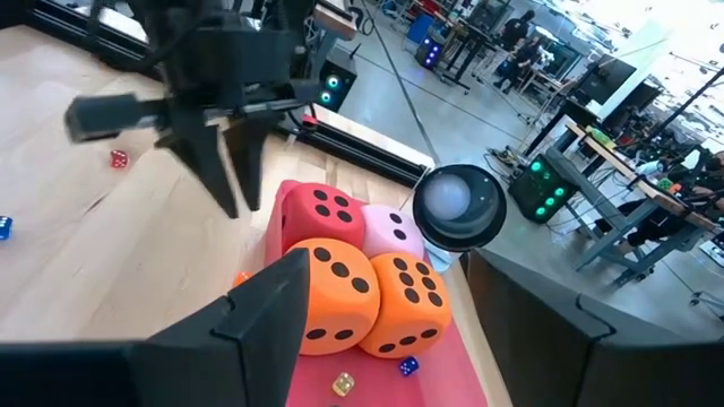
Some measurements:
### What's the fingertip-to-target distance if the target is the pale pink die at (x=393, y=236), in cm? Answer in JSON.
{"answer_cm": 30.0}

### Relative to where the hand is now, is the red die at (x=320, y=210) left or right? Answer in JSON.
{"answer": "left"}

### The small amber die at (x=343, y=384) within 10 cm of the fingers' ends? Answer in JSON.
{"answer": false}

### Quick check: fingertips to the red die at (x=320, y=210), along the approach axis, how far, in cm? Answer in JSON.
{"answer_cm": 25.5}

